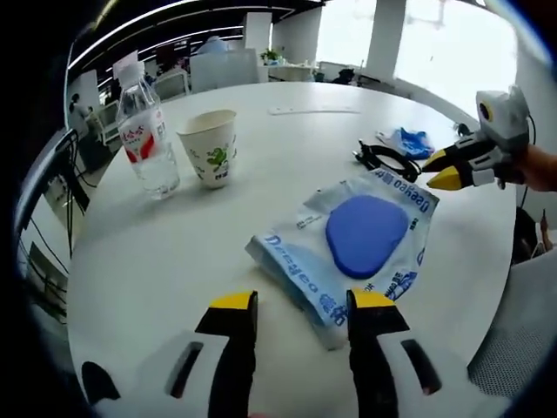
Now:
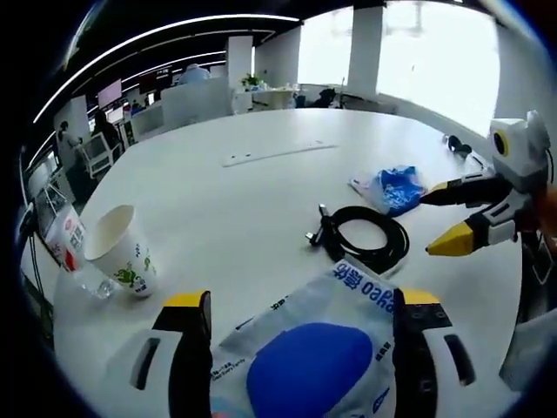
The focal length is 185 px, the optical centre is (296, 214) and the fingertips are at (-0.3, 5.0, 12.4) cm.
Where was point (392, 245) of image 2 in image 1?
[409, 172]
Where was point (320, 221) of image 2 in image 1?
[360, 148]
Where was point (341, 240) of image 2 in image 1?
[376, 159]
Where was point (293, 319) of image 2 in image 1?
[353, 193]
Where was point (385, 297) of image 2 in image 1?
[410, 189]
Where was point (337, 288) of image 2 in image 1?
[378, 182]
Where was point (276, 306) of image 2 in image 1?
[342, 182]
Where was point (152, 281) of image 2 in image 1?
[231, 173]
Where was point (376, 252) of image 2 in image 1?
[399, 171]
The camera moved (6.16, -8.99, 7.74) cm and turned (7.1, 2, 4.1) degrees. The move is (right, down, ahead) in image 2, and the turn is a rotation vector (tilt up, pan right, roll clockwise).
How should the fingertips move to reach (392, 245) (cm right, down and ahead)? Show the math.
Match in image 1: (409, 172)
Lens distortion: too large to triangulate
Depth ~ 20.3 cm
Right of the camera ~ 11.9 cm
Down from the camera ~ 3.8 cm
From the fingertips = (right, down, depth) - fingertips = (11.9, 3.8, 20.3) - (-0.3, 5.0, 12.4) = (12.2, -1.2, 7.9) cm
Between the fingers? no
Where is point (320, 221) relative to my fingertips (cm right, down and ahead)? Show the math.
Match in image 1: (360, 148)
Lens distortion: too large to triangulate
Depth ~ 21.8 cm
Right of the camera = (x - centre x) * depth / focal length = (320 - 296) * 21.8 / 185 = 2.8 cm
Down from the camera = (y - centre y) * depth / focal length = (221 - 214) * 21.8 / 185 = 0.8 cm
From the fingertips = (right, down, depth) - fingertips = (2.8, 0.8, 21.8) - (-0.3, 5.0, 12.4) = (3.1, -4.2, 9.4) cm
Between the fingers? no
